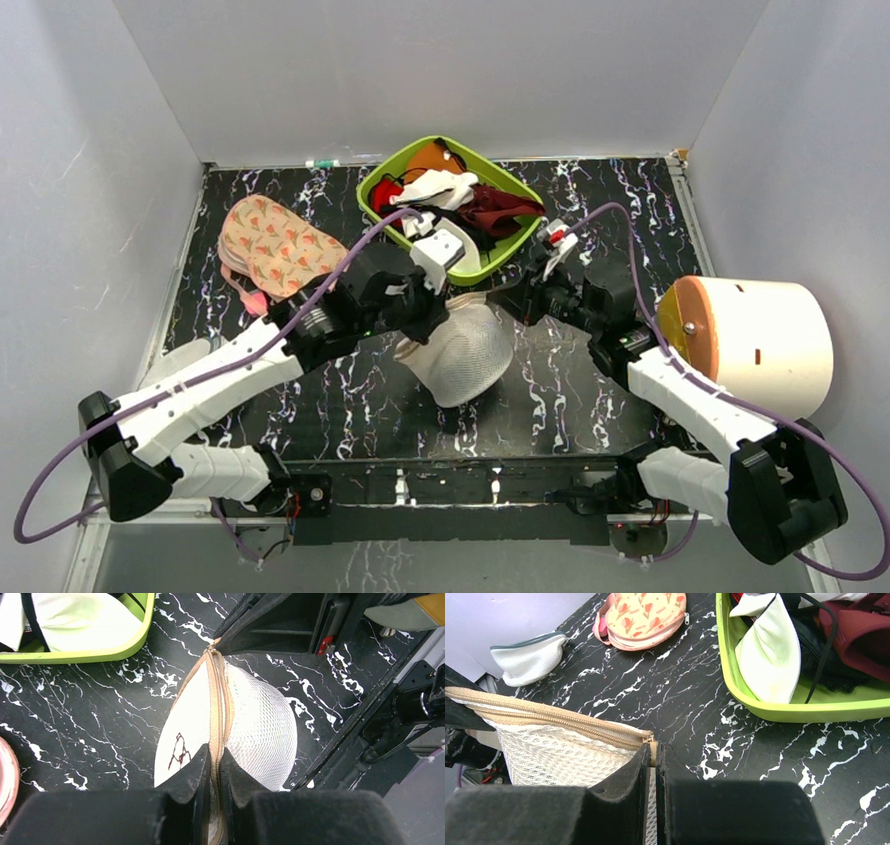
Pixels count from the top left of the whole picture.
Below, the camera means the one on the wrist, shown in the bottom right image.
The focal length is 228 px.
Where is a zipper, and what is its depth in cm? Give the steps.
Pixel: (550, 716)
Edges: (459, 701), (645, 739)
Size in pixels = sqrt((645 - 459)^2 + (739 - 701)^2) = 190 px
True size: about 10.9 cm
Depth = focal length * true size / size in pixels = 228 * 10.9 / 190 = 13.1 cm
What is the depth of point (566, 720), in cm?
13.6
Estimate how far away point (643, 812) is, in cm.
9.4
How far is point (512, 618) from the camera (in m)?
0.610
